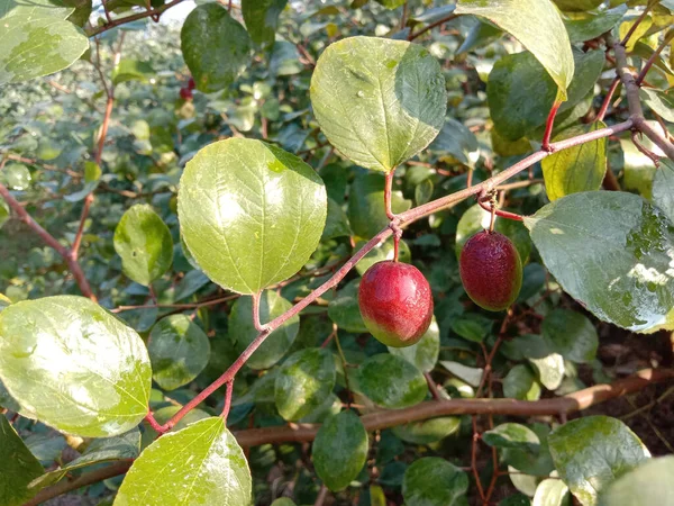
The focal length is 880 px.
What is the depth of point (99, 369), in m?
0.28
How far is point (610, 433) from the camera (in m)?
0.37
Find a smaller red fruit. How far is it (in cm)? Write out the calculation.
Pixel: (395, 303)
Edges: (384, 261), (408, 345)
Apparent size = sqrt((408 - 384)^2 + (345 - 261)^2) = 87 px
True size: about 3.0 cm
Depth = focal length * true size / apparent size = 880 * 3.0 / 87 = 30.3 cm
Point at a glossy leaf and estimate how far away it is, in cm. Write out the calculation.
Pixel: (249, 213)
Edges: (212, 144), (285, 278)
Apparent size = sqrt((285 - 212)^2 + (278 - 144)^2) = 153 px
True size: about 5.1 cm
Depth = focal length * true size / apparent size = 880 * 5.1 / 153 = 29.3 cm
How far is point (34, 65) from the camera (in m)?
0.33
